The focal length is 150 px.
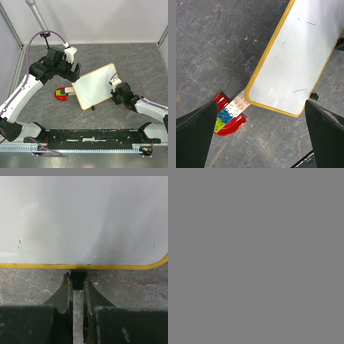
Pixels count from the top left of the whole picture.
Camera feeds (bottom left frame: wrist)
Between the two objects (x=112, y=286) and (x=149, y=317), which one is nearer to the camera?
(x=149, y=317)

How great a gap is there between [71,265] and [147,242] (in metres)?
0.066

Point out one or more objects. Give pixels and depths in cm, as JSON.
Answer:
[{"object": "whiteboard", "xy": [73, 218], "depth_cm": 10.0}]

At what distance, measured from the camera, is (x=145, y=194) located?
0.092 m

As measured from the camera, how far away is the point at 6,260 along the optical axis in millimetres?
128

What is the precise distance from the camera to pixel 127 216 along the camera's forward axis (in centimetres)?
10.2

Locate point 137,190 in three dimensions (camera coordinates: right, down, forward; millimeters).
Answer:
(32, -41, 90)

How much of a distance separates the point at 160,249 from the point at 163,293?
0.067 m

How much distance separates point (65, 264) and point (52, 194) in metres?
0.061

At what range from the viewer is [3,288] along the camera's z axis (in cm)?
16.3

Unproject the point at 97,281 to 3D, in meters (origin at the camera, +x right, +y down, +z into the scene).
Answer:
(0.014, 0.023, 0.164)

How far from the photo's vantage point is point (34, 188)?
0.282ft

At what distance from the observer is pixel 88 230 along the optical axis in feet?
0.354

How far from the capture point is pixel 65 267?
0.448 feet

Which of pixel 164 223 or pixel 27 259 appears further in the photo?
pixel 27 259

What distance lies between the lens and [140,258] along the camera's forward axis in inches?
5.14

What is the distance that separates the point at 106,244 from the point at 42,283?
0.279ft

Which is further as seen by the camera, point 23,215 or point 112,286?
point 112,286
